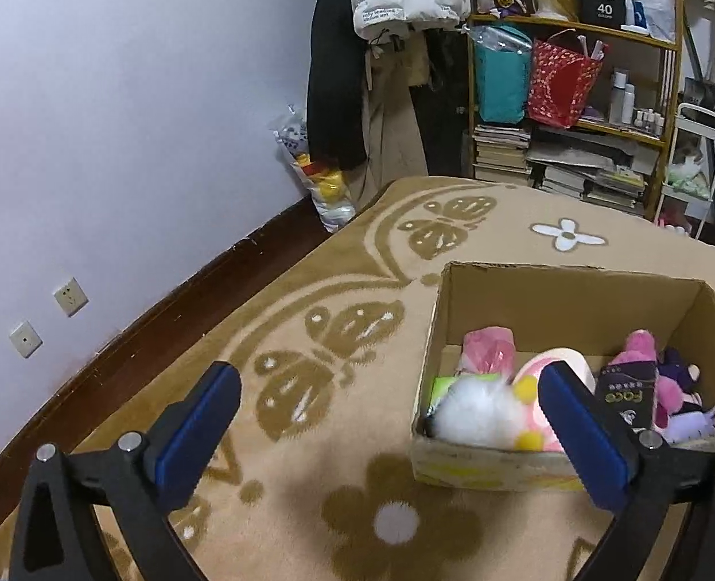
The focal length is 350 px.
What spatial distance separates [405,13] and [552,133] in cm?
64.9

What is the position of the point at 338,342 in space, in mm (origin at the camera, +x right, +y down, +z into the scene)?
(-20, 54, 370)

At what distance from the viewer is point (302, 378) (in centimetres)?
34.2

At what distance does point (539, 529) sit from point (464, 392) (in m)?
0.143

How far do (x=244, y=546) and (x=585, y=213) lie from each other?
614mm

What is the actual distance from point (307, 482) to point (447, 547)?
11.9 centimetres

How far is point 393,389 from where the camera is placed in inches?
12.19

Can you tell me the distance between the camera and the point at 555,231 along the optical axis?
0.446 metres

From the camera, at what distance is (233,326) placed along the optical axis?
1.355ft

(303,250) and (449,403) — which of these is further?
(303,250)

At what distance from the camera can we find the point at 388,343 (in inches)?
13.82

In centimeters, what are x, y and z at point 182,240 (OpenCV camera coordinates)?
(-56.1, -14.8, 102.7)

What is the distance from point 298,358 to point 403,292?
0.142 meters

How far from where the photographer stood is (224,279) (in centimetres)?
117.9

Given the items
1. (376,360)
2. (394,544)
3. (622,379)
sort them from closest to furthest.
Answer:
(622,379) < (394,544) < (376,360)

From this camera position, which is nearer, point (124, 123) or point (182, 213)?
point (124, 123)

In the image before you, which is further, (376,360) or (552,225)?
(552,225)

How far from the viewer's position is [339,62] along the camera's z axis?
2.942ft

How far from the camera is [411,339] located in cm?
34.9

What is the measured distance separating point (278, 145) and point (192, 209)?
38.1 cm

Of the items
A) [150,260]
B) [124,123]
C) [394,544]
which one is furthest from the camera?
[150,260]

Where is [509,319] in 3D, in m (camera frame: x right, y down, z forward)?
(0.128, 0.026, 0.280)

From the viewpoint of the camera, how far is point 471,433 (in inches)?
6.82
